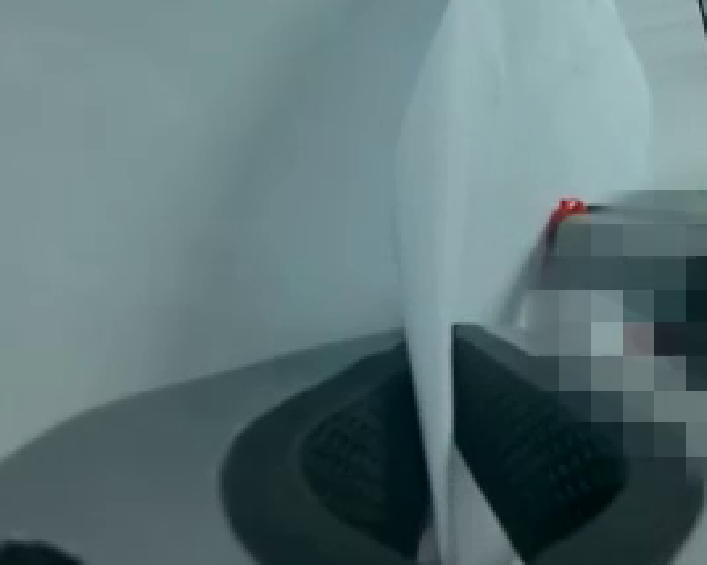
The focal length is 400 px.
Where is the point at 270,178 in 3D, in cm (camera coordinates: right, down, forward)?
(-1.9, -2.3, 9.0)

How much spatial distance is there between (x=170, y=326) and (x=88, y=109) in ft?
0.154

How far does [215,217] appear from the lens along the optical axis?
0.086 meters

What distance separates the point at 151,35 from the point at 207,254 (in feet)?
0.149

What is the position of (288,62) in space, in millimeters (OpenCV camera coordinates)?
(-17, -49, 84)

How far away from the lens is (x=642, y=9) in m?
0.185

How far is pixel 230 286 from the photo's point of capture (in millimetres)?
93

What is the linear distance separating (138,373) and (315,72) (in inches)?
3.06

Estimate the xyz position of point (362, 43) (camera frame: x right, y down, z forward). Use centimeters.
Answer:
(0.0, -5.9, 8.9)

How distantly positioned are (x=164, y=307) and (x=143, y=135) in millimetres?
37

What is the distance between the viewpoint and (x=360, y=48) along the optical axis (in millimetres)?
89

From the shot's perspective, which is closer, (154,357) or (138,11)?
(138,11)

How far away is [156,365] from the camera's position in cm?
8.9

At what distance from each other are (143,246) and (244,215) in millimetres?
28

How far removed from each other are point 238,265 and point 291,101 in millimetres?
39

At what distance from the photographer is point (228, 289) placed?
0.303 ft

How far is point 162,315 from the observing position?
0.086 metres

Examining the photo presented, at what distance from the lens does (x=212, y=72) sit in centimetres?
6.1

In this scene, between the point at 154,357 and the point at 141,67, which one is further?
the point at 154,357

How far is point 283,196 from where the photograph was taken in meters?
0.094
